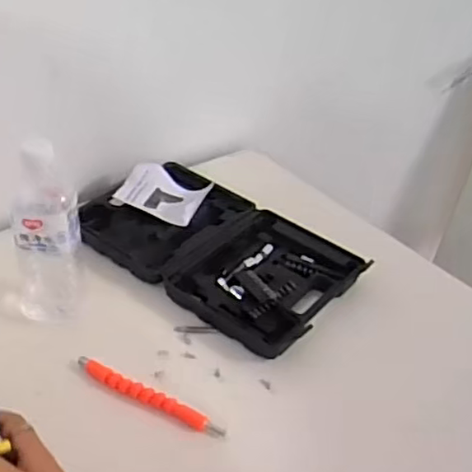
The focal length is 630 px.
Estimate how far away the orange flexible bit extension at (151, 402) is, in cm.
63.1
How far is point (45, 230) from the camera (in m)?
0.623
